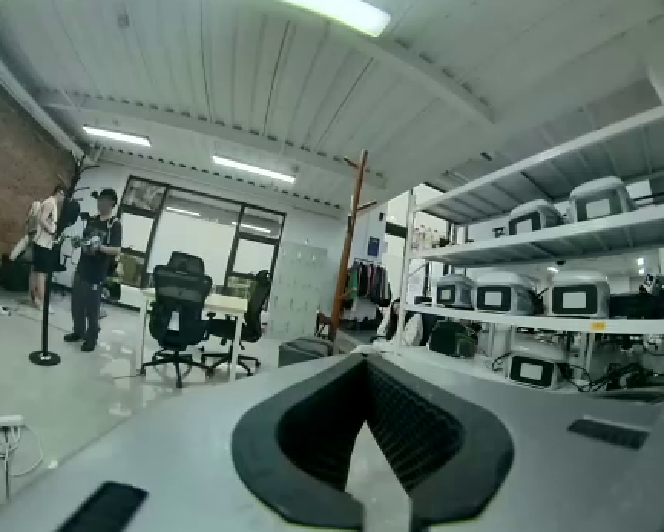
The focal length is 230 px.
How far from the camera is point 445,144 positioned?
7.123 feet

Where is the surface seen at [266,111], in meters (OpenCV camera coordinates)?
(-0.773, -1.689, 2.223)

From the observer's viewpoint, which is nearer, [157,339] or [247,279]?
[157,339]

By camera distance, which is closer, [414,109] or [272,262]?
[414,109]

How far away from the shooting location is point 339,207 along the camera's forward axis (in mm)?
4833

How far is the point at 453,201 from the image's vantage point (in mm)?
1509

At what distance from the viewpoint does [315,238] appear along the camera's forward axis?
459.1 centimetres

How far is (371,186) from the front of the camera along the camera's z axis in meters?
3.260

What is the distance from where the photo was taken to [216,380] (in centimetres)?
202.4

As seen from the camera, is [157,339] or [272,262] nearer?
[157,339]

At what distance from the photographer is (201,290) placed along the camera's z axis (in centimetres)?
185.0

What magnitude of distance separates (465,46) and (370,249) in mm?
4108

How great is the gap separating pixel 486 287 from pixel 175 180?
206.95 inches

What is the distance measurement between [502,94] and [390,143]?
1.339 m

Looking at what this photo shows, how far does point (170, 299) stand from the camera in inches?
69.43

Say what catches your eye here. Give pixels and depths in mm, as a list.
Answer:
- distant coat rack [344, 266]: 897 mm

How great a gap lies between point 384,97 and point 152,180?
457.2cm

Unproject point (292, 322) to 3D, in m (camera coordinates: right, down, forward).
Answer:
(-0.711, 1.005, 4.083)
